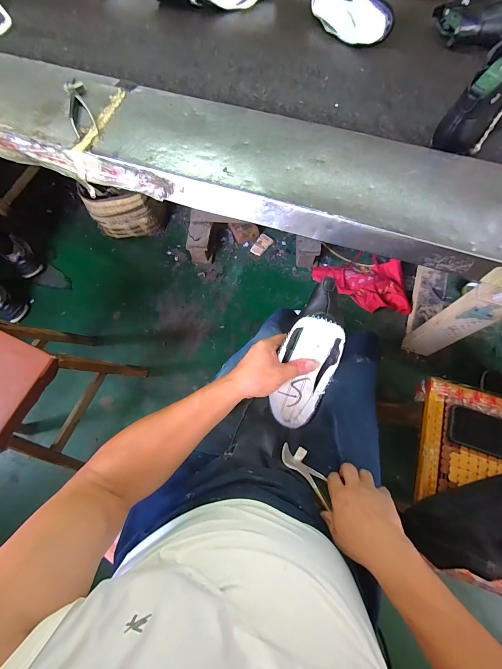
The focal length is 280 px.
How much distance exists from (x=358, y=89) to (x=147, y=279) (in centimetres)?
99.4

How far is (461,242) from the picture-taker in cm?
47.0

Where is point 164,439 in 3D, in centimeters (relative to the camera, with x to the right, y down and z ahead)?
(-11.3, 13.8, 37.1)

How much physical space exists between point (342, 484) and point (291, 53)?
3.322 ft

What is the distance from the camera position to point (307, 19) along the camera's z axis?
0.792 metres

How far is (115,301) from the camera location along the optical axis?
1235mm

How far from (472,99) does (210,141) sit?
474 millimetres

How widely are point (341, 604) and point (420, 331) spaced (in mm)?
892

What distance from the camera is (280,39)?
2.514 feet

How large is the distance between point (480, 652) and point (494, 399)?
0.502m

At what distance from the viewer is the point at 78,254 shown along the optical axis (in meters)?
1.307

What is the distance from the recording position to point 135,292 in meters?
1.247

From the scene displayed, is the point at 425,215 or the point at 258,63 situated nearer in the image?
the point at 425,215

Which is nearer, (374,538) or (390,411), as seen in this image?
(374,538)

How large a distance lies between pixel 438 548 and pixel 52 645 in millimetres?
566

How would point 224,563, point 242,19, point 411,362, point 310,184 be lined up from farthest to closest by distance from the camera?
1. point 411,362
2. point 242,19
3. point 310,184
4. point 224,563

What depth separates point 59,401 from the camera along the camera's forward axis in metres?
1.056

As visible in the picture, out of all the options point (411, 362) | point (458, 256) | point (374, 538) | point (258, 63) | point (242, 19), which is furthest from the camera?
point (411, 362)

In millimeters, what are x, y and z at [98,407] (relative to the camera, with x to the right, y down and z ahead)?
(-574, 275, 1064)

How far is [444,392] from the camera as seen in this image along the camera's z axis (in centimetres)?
62.2

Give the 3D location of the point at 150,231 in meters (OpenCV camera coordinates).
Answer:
(-0.470, -0.485, 1.327)

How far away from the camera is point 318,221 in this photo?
0.505 meters

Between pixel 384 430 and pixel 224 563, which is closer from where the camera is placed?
pixel 224 563
